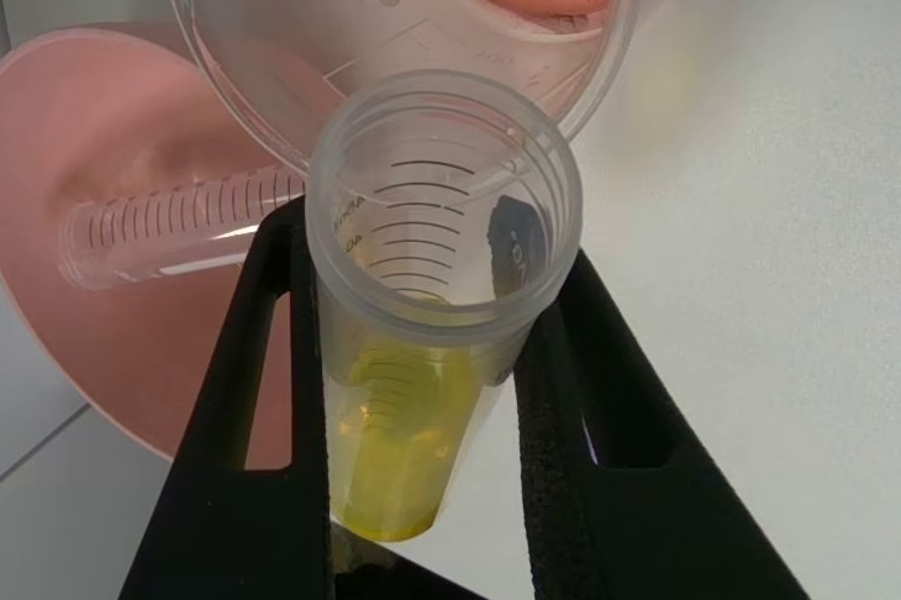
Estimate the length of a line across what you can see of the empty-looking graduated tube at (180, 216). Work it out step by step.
True size ≈ 2.7 cm
Opposite edges: (175, 188), (191, 270)
Size in the image = √((191 − 175)² + (270 − 188)²) = 84 px
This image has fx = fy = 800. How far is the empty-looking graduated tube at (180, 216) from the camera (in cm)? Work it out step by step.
Depth = focal length × true size ÷ size in the image = 800 × 2.7 ÷ 84 = 25.7 cm
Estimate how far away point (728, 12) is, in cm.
19.5
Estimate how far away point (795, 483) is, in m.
0.248
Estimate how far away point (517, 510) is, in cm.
31.4
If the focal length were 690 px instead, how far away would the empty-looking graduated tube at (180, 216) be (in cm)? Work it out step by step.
Depth = focal length × true size ÷ size in the image = 690 × 2.7 ÷ 84 = 22.2 cm
